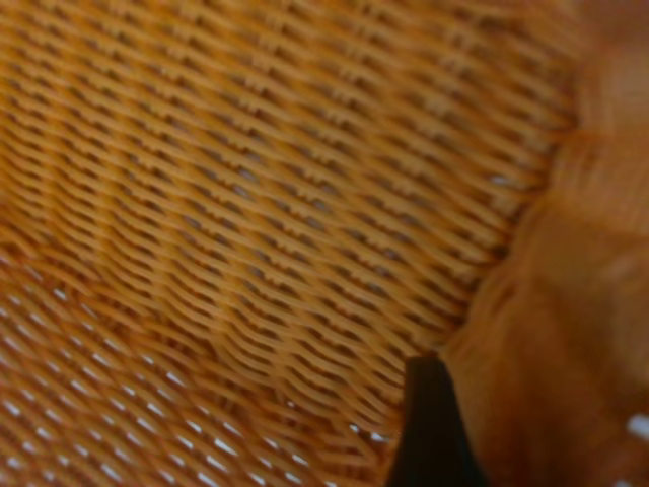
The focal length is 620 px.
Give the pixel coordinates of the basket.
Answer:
(255, 203)

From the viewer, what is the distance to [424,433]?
0.096 metres

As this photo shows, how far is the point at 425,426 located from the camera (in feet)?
0.321
